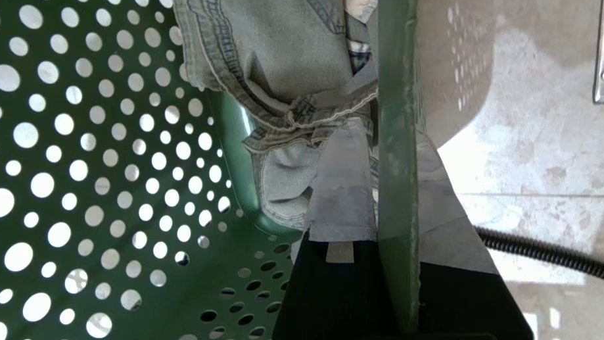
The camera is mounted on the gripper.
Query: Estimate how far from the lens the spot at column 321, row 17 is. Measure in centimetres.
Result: 38.2 centimetres
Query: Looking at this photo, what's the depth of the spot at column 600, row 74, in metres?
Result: 0.510 metres
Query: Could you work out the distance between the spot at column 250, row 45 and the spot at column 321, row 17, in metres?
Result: 0.071 metres
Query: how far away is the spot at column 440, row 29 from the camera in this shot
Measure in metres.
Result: 0.551 metres
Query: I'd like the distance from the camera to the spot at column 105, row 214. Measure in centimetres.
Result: 31.9 centimetres
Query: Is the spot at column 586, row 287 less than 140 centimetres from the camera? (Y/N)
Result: Y
